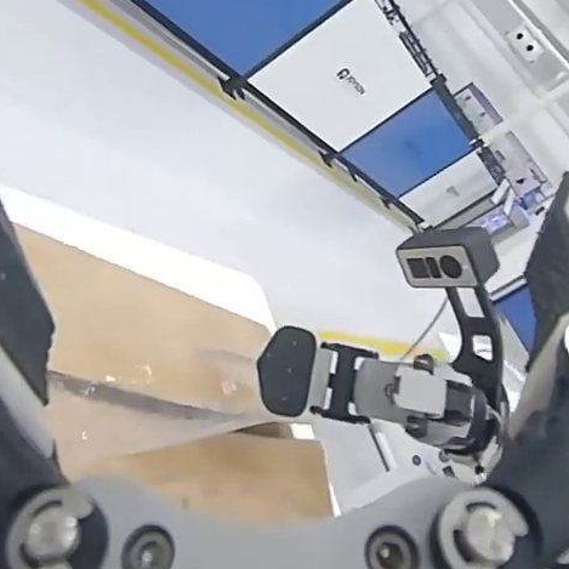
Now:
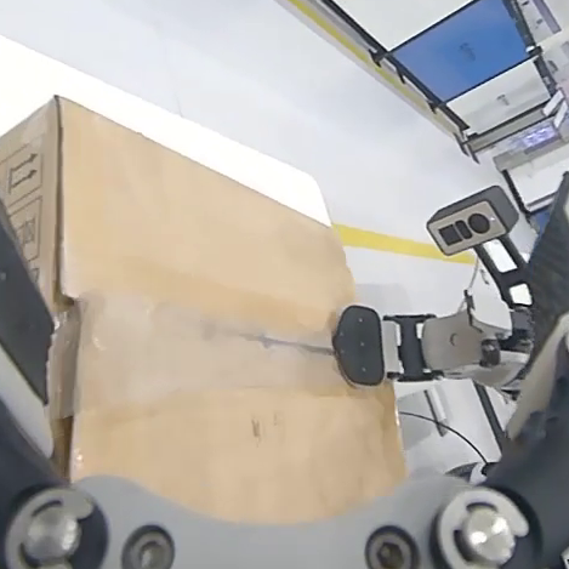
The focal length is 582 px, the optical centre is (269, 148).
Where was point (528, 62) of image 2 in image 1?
[472, 154]
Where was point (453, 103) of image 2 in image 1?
[405, 198]
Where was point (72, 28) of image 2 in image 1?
[24, 147]
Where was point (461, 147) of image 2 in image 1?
hidden
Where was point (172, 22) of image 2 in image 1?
[124, 135]
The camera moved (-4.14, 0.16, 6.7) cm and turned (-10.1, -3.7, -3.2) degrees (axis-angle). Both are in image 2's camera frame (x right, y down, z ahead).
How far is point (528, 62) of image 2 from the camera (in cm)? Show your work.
In image 1: (472, 154)
Lens distortion: small
With the camera's turn undone = (472, 154) rotated by (10.1, 3.7, 3.2) degrees = (520, 62)
Disparity in x = 520 − 528 = -8 px, too small to triangulate
Depth by eye ≈ 488.1 cm
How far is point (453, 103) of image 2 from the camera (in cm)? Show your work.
In image 1: (405, 198)
Lens distortion: small
With the camera's turn undone = (405, 198) rotated by (10.1, 3.7, 3.2) degrees = (445, 104)
Disparity in x = 445 − 453 = -8 px, too small to triangulate
Depth by eye ≈ 520.5 cm
